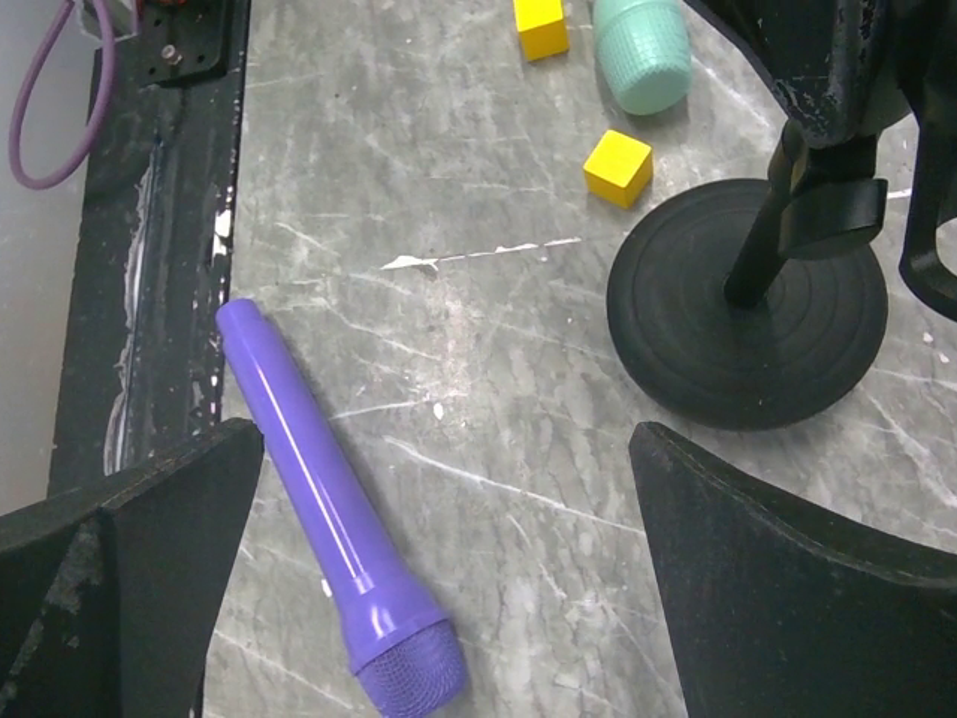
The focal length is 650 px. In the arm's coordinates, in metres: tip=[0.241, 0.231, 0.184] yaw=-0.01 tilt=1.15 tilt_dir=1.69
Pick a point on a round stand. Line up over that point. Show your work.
Round stand: pixel (745, 367)
Spot straight below the gripper: (558, 487)
Gap right in the image ≈ 0.087 m
Gap up in the image ≈ 0.048 m
Image right, in the arm's axes = (cos(yaw), sin(yaw)) = (cos(-0.01), sin(-0.01)) = (1.000, -0.010)
Image up, in the arm's axes = (-sin(yaw), cos(yaw)) = (0.010, 1.000)
Move = gap right × image right + gap up × image up = 0.087 × (1.000, -0.010) + 0.048 × (0.010, 1.000) = (0.087, 0.047) m
Goal = tip + move = (0.241, 0.231) + (0.087, 0.047) = (0.328, 0.278) m
Distance to move = √(0.087² + 0.047²) = 0.099 m
Lined up before moving (within 0.02 m)? 0.099 ≥ 0.02, so no
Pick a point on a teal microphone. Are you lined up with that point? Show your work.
Teal microphone: pixel (622, 51)
Spot straight below the gripper: (558, 487)
Gap right in the image ≈ 0.046 m
Gap up in the image ≈ 0.204 m
Image right, in the arm's axes = (cos(yaw), sin(yaw)) = (cos(-0.01), sin(-0.01)) = (1.000, -0.010)
Image up, in the arm's axes = (-sin(yaw), cos(yaw)) = (0.010, 1.000)
Move = gap right × image right + gap up × image up = 0.046 × (1.000, -0.010) + 0.204 × (0.010, 1.000) = (0.048, 0.204) m
Goal = tip + move = (0.241, 0.231) + (0.048, 0.204) = (0.289, 0.435) m
Distance to move = √(0.048² + 0.204²) = 0.210 m
Lined up (within 0.02 m)? 0.210 ≥ 0.02, so no
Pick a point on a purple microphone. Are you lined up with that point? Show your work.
Purple microphone: pixel (407, 661)
Spot straight below the gripper: (558, 487)
Gap right in the image ≈ -0.059 m
Gap up in the image ≈ -0.074 m
Image right, in the arm's axes = (cos(yaw), sin(yaw)) = (cos(-0.01), sin(-0.01)) = (1.000, -0.010)
Image up, in the arm's axes = (-sin(yaw), cos(yaw)) = (0.010, 1.000)
Move = gap right × image right + gap up × image up = -0.059 × (1.000, -0.010) + (-0.074) × (0.010, 1.000) = (-0.060, -0.073) m
Goal = tip + move = (0.241, 0.231) + (-0.060, -0.073) = (0.181, 0.158) m
Distance to move = √((-0.060)² + (-0.073)²) = 0.094 m
Lined up (within 0.02 m)? 0.094 ≥ 0.02, so no
